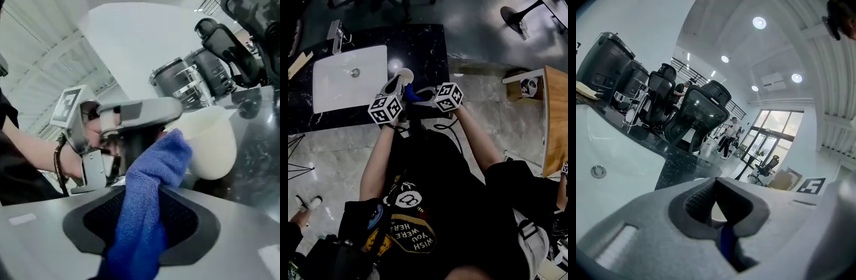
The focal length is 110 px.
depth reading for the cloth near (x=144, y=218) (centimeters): 8.5
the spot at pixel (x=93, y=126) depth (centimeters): 14.1
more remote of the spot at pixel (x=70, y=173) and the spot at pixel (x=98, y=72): spot at pixel (x=98, y=72)
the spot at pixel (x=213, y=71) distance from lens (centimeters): 132.5
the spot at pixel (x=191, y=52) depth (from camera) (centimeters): 134.5
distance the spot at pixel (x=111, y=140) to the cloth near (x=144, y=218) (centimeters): 10.4
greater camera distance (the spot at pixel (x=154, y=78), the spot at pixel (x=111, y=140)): spot at pixel (x=154, y=78)
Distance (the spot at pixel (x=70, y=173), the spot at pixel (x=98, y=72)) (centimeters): 350.5
